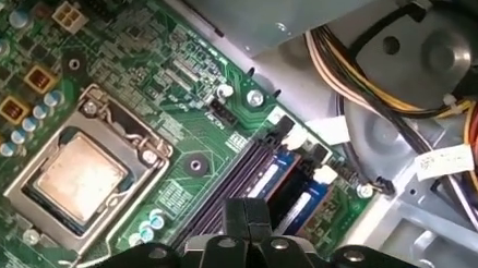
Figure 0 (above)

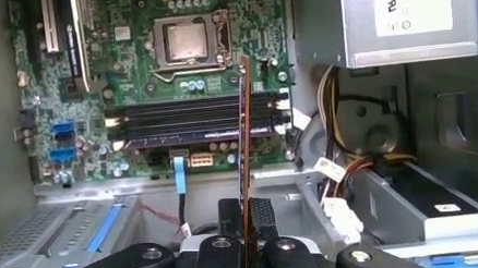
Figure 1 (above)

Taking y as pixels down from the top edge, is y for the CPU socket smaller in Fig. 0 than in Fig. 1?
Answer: No
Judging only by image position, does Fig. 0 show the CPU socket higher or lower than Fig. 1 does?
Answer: Lower
